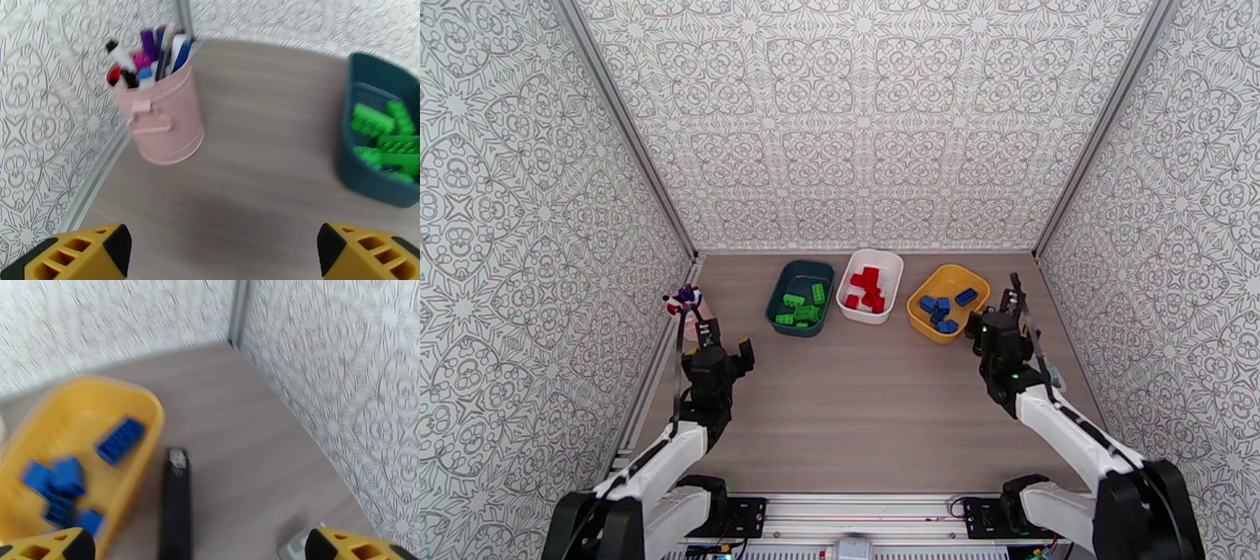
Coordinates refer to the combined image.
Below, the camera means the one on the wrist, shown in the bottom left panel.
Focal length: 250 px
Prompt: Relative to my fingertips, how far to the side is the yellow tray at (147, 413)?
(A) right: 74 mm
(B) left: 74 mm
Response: B

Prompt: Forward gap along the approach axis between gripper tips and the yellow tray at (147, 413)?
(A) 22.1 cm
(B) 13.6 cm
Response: A

